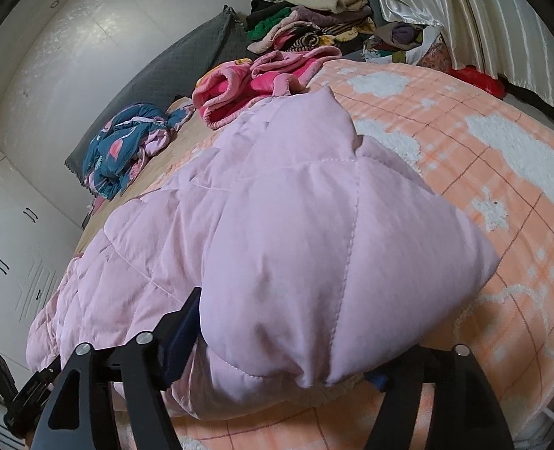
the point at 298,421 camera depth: 0.117 meters
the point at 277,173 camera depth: 0.083 meters
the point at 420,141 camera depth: 0.203 meters
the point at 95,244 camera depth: 0.191 meters
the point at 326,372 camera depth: 0.059 meters
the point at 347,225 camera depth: 0.063 meters
